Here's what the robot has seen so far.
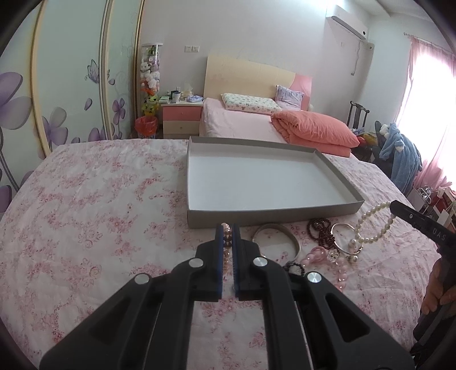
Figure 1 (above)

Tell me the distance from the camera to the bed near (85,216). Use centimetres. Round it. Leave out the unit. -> 19
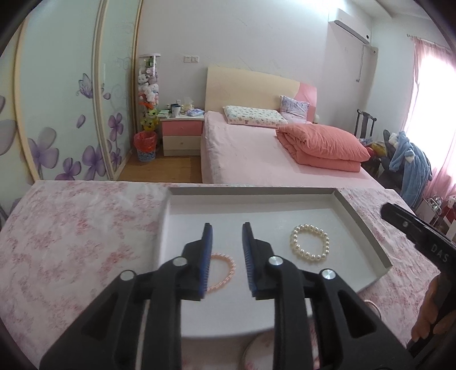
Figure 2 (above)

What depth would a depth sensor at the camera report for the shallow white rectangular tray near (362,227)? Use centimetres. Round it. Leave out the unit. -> 24
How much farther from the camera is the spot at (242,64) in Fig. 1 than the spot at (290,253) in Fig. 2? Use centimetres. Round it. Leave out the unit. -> 153
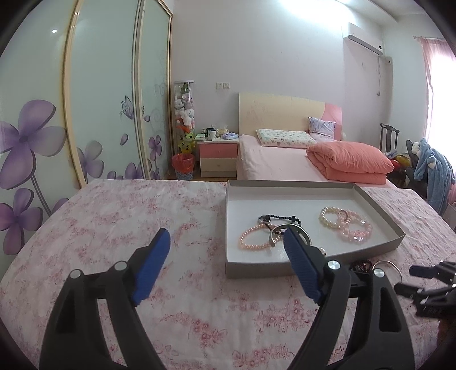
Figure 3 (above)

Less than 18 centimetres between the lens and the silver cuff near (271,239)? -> No
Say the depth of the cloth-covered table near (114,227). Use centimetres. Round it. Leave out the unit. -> 26
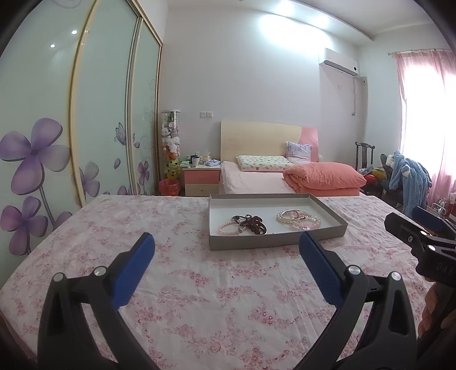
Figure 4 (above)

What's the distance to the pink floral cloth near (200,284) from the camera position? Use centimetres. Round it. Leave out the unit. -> 24
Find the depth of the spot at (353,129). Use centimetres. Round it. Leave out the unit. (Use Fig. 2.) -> 238
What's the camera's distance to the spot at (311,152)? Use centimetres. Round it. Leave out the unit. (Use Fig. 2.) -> 105
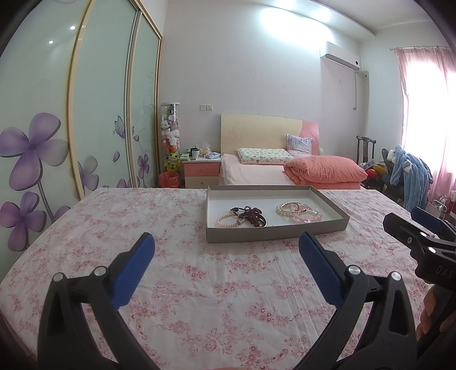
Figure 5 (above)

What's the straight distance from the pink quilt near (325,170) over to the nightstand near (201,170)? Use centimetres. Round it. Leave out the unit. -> 138
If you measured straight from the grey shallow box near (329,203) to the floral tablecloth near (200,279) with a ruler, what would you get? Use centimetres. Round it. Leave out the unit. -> 38
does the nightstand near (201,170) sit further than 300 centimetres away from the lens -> No
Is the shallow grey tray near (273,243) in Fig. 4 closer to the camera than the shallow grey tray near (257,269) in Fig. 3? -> No
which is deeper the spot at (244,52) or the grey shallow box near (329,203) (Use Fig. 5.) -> spot at (244,52)
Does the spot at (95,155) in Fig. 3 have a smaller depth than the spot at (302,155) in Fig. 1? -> No
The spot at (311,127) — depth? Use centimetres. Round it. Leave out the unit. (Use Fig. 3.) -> 197
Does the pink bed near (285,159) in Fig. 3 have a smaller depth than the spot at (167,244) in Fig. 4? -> No
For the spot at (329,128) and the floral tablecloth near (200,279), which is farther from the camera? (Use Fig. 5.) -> spot at (329,128)
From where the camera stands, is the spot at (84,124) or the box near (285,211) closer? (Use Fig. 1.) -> box near (285,211)
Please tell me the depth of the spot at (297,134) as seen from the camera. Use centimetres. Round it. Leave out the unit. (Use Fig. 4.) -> 232
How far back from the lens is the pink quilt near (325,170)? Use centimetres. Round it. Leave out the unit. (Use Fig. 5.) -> 125
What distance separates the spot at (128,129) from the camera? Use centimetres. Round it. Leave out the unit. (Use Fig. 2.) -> 170
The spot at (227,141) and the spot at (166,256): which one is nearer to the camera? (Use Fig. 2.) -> spot at (166,256)
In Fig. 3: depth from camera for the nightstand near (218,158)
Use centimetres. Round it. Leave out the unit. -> 197
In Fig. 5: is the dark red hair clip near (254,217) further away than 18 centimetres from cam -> Yes
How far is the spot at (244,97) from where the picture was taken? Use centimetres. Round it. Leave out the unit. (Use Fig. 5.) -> 215
